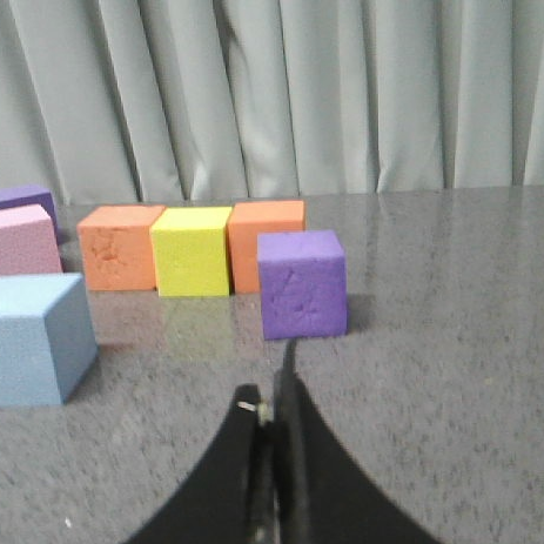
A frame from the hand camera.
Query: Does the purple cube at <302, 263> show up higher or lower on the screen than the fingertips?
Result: In the shot, the purple cube at <302, 263> appears higher than the fingertips.
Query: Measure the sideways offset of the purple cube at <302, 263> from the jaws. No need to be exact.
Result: About 1 inch right, I think.
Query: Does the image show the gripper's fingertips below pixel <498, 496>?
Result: No.
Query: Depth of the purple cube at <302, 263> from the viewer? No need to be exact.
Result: The depth is 15 inches.
